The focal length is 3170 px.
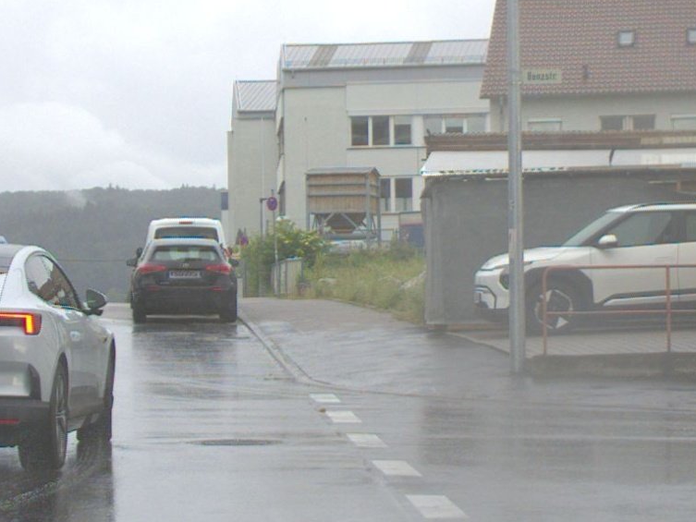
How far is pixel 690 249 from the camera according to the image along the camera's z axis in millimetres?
39008

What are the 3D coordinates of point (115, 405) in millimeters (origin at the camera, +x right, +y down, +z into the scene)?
(-1675, 1031, 22700)

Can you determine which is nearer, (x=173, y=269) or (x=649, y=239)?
(x=649, y=239)

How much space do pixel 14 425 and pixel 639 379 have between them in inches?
502

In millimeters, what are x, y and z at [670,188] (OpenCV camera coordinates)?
(4245, -943, 41887)

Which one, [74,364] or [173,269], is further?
[173,269]

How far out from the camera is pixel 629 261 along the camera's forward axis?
128ft

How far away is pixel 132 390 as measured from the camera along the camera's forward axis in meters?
23.7

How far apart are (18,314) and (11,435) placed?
2.59ft

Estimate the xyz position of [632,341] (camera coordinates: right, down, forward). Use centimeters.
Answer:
(323, 91, 3618)

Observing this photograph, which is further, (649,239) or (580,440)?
(649,239)

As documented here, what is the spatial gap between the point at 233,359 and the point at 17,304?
33.3m

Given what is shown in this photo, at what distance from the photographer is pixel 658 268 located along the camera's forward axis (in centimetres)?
3199

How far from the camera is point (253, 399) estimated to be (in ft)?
176

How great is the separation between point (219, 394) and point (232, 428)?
0.63 m

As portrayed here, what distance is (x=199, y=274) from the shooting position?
175 feet

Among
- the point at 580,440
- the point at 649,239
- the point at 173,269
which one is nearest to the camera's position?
the point at 580,440

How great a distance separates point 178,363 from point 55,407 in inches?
1304

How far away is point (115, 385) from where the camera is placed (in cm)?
2279

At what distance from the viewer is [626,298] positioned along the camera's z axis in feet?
127

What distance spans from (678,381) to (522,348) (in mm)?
4627

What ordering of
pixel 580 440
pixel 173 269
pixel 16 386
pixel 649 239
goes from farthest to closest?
pixel 173 269, pixel 649 239, pixel 580 440, pixel 16 386

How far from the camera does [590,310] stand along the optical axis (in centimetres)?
3885
